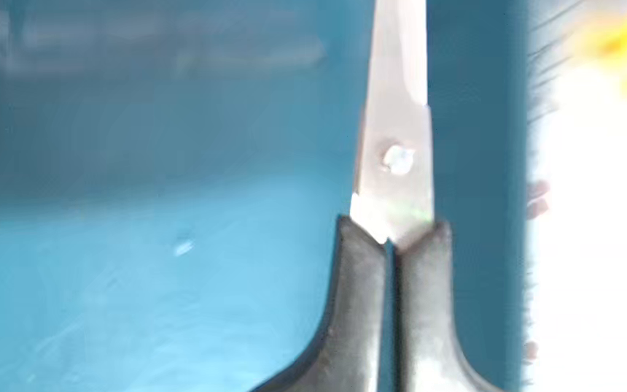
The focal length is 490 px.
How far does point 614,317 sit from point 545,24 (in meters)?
0.110

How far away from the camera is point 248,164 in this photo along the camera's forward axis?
15.9 centimetres

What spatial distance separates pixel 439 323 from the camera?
92 mm

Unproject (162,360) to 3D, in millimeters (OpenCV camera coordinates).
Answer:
(-49, 49, 153)

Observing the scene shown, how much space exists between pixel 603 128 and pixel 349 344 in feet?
0.537

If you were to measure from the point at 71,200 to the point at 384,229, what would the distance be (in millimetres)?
101

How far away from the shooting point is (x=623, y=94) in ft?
0.688

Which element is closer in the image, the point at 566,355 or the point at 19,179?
the point at 19,179

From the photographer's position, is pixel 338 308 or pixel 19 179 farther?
pixel 19 179

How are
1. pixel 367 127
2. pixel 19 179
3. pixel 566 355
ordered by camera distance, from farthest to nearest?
1. pixel 566 355
2. pixel 19 179
3. pixel 367 127

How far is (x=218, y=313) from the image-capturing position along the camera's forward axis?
15.8cm

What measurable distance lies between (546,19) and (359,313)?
0.154 m

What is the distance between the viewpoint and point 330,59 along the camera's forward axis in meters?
0.167

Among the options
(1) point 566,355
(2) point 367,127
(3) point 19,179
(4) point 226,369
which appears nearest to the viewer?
(2) point 367,127

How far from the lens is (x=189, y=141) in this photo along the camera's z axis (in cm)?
15.3

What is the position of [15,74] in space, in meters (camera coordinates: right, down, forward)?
(-0.090, -0.034, 0.136)

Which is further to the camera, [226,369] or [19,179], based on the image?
[226,369]

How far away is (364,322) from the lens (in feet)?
0.301

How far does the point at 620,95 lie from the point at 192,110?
16.7 cm

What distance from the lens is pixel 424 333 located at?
91mm

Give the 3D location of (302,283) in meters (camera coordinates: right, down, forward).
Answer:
(-0.005, 0.028, 0.167)

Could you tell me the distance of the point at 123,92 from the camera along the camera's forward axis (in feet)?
0.480

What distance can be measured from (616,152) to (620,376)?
83 mm
